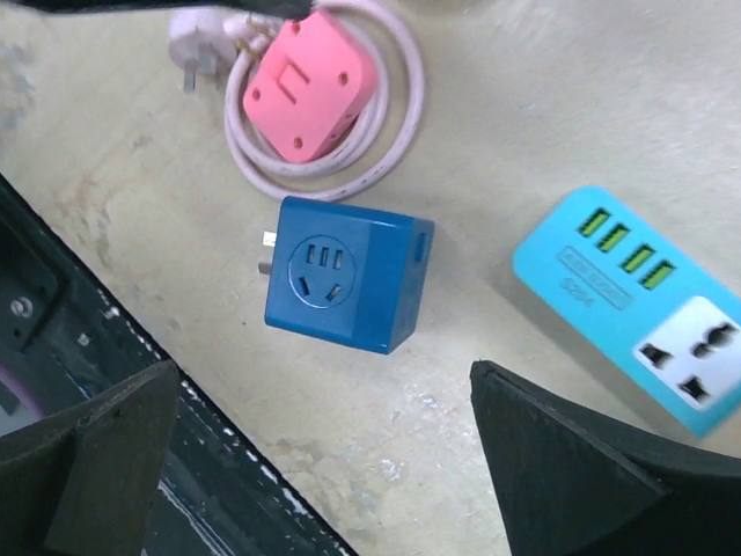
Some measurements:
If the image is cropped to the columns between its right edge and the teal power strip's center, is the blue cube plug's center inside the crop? no
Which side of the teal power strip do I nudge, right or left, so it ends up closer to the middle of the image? right
